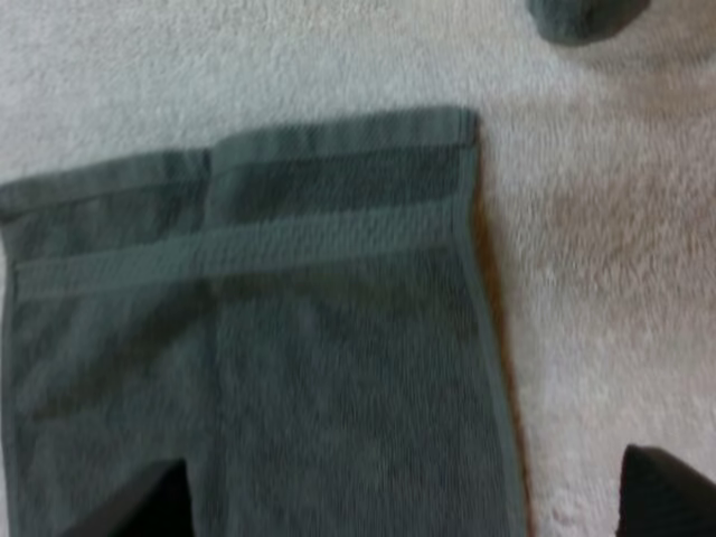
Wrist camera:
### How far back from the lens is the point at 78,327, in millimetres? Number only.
404

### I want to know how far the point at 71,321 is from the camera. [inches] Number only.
16.0

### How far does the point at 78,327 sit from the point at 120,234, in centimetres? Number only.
6.3

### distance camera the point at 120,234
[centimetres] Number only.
39.1

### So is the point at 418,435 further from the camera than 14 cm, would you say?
Yes.

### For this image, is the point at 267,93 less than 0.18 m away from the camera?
No.

